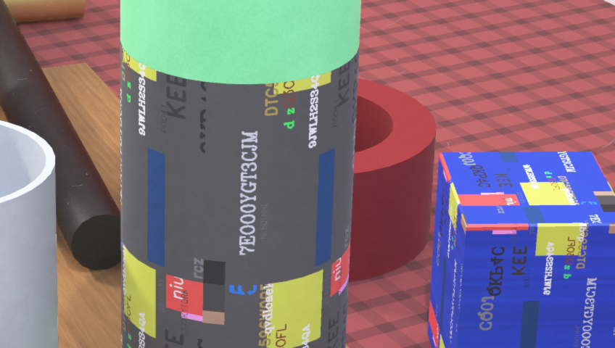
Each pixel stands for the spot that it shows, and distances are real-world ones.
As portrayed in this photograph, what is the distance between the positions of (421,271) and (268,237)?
209 mm

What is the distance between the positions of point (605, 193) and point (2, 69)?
1.142 ft

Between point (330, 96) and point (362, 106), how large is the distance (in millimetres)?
250

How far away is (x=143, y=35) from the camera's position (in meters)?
0.647

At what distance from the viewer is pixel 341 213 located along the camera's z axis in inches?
26.79

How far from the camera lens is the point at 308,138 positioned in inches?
25.75

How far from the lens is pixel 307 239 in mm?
669

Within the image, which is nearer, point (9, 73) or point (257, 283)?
point (257, 283)

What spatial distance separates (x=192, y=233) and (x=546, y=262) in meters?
0.139

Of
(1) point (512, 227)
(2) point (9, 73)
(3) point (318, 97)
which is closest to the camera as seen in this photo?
(3) point (318, 97)

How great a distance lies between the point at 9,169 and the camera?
74.4cm

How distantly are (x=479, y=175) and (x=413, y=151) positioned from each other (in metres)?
0.092

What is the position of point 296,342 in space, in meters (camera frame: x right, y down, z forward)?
(-0.003, 0.054, 0.683)

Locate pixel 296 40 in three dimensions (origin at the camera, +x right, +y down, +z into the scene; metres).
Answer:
(-0.003, -0.040, 0.638)

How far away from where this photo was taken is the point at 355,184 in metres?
0.833

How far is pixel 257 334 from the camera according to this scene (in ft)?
2.215

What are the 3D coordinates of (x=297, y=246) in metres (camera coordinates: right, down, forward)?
(-0.003, 0.023, 0.668)

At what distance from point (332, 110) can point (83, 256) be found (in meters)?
0.218

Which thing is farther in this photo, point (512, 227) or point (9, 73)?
point (9, 73)

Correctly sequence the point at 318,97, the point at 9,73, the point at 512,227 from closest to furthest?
the point at 318,97
the point at 512,227
the point at 9,73

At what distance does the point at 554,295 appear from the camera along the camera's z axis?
73.8 centimetres

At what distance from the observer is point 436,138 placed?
98.7 centimetres
